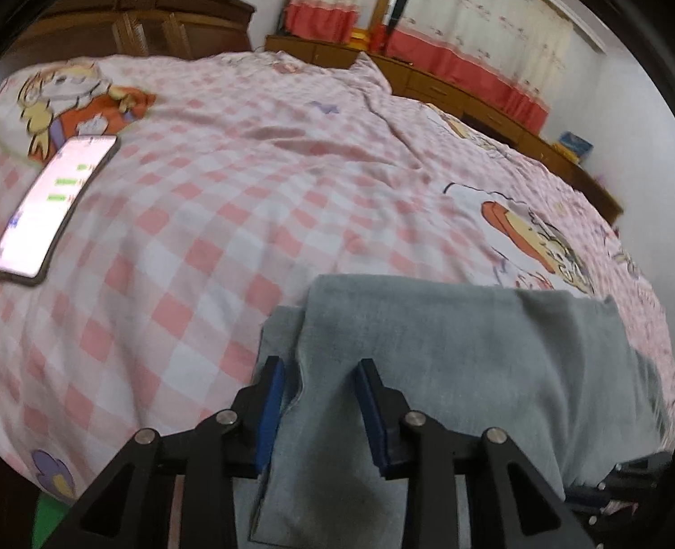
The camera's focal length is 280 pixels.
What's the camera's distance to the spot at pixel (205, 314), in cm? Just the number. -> 11.2
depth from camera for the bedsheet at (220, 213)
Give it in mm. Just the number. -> 142
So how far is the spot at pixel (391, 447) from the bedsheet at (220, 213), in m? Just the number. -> 0.139
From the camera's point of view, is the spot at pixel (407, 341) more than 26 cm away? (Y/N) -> N
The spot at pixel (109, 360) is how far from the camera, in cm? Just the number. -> 8.8
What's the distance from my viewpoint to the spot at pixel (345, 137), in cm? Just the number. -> 35.6
